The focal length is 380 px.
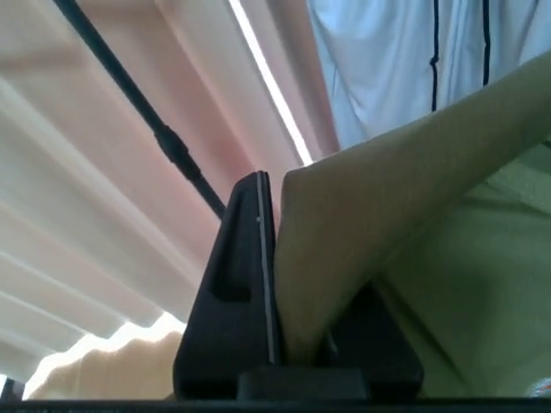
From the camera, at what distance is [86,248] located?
884mm

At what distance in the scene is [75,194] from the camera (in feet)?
2.44

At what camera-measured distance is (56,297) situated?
1.05 metres

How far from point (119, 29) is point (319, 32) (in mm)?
296

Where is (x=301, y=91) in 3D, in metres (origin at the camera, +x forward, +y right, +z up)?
(0.653, 0.043, 0.200)

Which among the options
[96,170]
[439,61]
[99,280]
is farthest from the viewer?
[99,280]

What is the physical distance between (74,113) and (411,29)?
525 millimetres

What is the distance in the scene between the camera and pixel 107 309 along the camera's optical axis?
1139mm

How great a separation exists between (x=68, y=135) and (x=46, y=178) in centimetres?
12.5

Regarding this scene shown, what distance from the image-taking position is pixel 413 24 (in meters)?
0.44

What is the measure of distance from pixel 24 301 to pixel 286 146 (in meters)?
0.92

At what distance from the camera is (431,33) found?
43.2cm

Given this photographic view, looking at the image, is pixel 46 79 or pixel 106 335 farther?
pixel 106 335

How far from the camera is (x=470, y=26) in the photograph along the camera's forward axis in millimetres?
394

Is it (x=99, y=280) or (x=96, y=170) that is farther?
(x=99, y=280)

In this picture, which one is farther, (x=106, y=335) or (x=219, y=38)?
(x=106, y=335)

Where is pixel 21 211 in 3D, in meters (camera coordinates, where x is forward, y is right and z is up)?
(0.759, -0.544, -0.011)

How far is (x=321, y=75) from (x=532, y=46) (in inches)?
13.98

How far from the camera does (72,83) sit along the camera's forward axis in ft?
1.85

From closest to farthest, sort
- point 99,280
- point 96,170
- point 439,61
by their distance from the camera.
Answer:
point 439,61 < point 96,170 < point 99,280

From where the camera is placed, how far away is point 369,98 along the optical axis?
59.8 cm

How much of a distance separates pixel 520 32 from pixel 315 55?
32.1cm

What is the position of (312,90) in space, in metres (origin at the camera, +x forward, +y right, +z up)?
(0.673, 0.065, 0.207)
